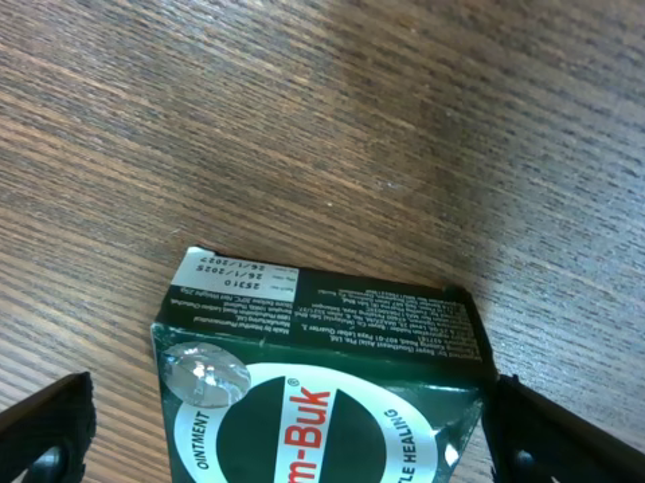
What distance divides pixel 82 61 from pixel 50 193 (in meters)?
0.032

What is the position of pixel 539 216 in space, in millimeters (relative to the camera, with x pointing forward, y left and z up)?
(87, -42, 5)

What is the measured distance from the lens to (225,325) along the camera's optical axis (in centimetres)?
8.0

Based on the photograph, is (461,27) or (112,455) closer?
(461,27)

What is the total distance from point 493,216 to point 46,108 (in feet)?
0.297

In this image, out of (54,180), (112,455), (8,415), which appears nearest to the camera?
(8,415)

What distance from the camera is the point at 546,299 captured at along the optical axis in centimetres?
9.7

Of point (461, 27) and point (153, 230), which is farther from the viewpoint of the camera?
point (153, 230)

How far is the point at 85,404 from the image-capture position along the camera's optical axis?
8.9 cm

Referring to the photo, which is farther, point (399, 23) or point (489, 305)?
point (489, 305)

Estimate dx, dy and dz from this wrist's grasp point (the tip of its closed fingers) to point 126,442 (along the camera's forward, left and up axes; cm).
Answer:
(4.5, 5.7, -3.3)

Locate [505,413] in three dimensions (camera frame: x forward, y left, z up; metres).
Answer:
(0.087, -0.036, -0.034)

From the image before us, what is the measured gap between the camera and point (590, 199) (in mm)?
84

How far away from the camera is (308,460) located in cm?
9.1

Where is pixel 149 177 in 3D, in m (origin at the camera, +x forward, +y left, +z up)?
(0.088, 0.036, 0.013)

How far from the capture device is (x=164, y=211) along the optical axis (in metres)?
0.092

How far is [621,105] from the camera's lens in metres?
0.076

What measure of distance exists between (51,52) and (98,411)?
107mm

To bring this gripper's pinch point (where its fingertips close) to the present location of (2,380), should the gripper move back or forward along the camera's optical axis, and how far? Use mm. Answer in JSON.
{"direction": "forward", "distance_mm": 34}

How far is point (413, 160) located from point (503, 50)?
23 mm

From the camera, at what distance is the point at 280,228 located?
9.2cm

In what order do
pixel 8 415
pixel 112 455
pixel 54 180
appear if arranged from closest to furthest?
1. pixel 8 415
2. pixel 54 180
3. pixel 112 455

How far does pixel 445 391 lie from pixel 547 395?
1.86 inches

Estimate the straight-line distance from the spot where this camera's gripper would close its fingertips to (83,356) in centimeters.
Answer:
6.5

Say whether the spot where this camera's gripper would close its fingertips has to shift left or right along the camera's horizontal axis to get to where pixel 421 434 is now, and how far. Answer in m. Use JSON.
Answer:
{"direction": "right", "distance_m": 0.027}

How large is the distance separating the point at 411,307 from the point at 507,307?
2.3 centimetres

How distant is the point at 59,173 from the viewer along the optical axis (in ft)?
0.292
